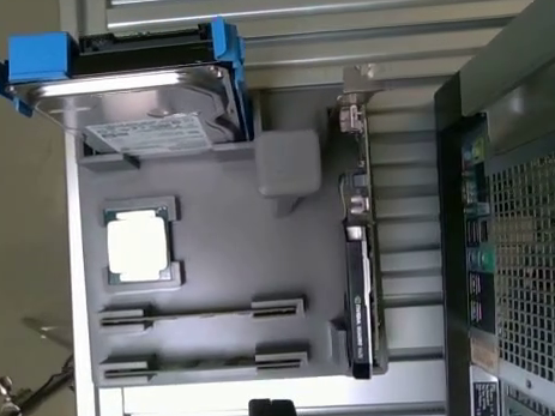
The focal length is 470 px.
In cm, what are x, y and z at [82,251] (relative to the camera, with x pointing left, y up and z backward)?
(14.7, -3.2, -34.1)

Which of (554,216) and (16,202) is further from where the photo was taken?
(16,202)

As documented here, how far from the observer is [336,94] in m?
0.359

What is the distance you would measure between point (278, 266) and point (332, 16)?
0.193 m

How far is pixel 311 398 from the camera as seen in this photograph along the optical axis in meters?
0.342

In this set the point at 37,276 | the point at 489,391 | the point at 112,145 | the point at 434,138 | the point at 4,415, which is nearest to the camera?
the point at 112,145

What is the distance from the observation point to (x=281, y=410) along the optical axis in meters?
0.137

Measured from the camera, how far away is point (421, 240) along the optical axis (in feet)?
1.159

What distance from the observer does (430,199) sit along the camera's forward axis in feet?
1.167

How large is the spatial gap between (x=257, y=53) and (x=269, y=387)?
25.1 centimetres

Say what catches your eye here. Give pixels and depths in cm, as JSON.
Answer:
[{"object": "grey tray", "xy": [225, 243], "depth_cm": 34.0}, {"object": "green card", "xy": [363, 291], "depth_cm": 26.6}, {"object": "hard drive", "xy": [142, 101], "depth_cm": 22.2}, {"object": "loose processor", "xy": [142, 243], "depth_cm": 32.6}, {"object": "ram", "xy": [203, 361], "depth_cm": 33.0}]

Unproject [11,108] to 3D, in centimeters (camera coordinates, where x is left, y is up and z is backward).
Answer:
(72.9, 27.4, -124.4)

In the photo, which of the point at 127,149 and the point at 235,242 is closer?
the point at 127,149

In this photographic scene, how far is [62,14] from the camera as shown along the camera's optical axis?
361 mm

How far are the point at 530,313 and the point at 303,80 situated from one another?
0.216 metres

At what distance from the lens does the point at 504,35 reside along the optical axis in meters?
0.252

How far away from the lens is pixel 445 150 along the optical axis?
0.342 metres

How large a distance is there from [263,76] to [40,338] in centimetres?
111.0
